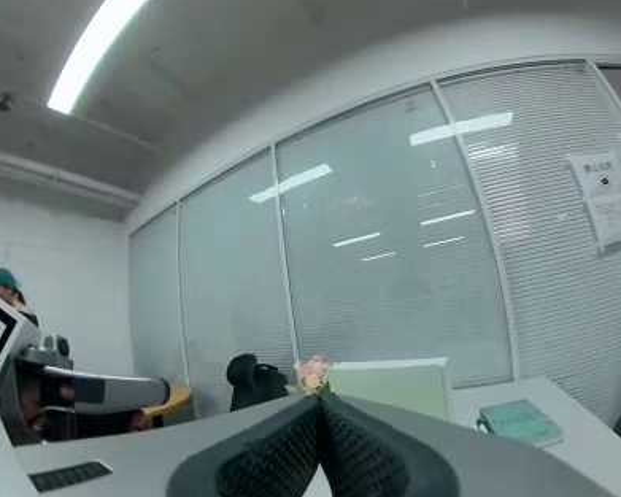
<question>What's the range from the camera to the book? Report lengths in m. No need to be exact. Leave out the unit. Answer skip if you can't see it.</question>
<answer>0.4</answer>
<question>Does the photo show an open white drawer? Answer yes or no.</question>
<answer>no</answer>
